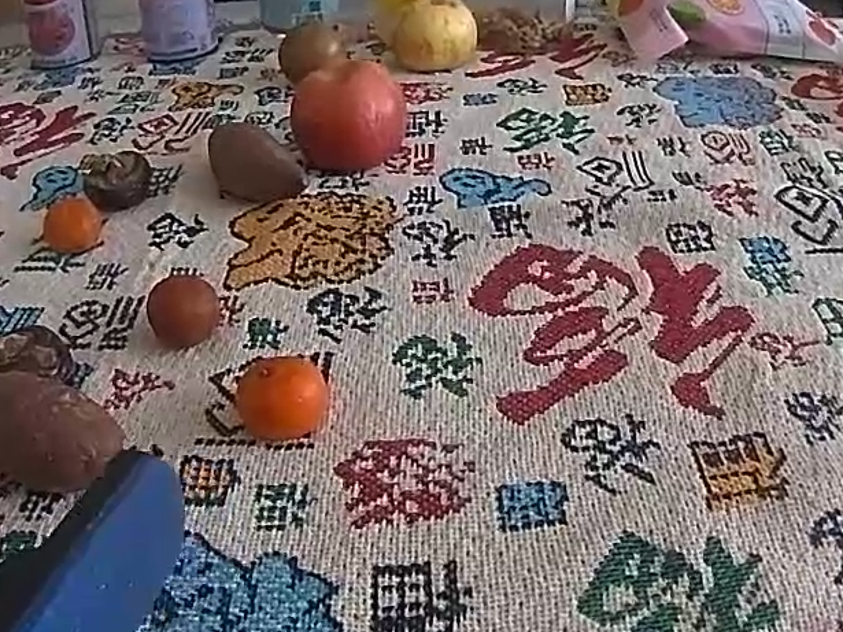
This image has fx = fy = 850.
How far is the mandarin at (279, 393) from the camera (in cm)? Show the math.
Actual size: about 3.0 cm
Edge pixels: (275, 357), (286, 440)
Size in pixels = sqrt((286 - 275)^2 + (440 - 357)^2) = 84 px
Distance = focal length * actual size / size in pixels = 850 * 3.0 / 84 = 30.4 cm
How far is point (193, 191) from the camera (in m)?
0.455
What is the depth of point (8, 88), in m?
0.597
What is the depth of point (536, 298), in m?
0.377
